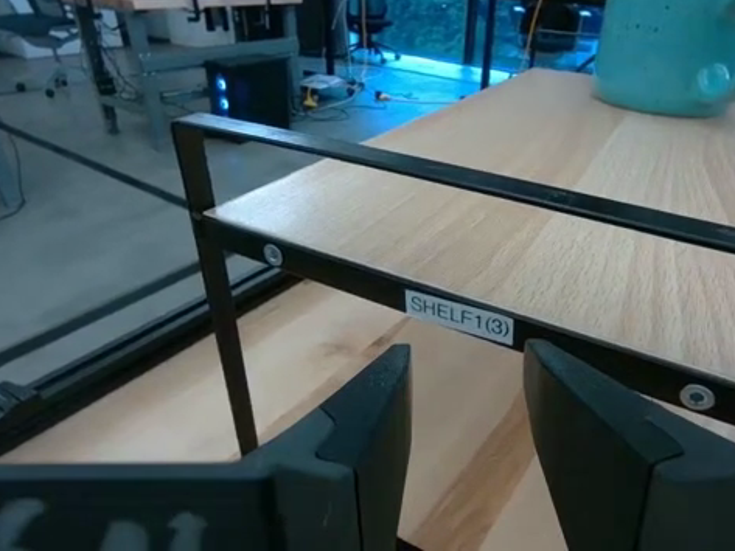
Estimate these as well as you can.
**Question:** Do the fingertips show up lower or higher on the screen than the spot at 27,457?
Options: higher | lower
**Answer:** higher

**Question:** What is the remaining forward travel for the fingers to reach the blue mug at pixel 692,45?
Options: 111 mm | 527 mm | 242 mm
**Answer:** 242 mm

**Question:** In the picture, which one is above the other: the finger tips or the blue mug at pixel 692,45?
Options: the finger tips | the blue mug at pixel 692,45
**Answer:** the blue mug at pixel 692,45

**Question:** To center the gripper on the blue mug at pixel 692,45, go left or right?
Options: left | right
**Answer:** right

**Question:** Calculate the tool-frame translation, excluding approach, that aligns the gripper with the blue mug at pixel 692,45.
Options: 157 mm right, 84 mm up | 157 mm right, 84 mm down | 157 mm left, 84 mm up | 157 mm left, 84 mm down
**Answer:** 157 mm right, 84 mm up

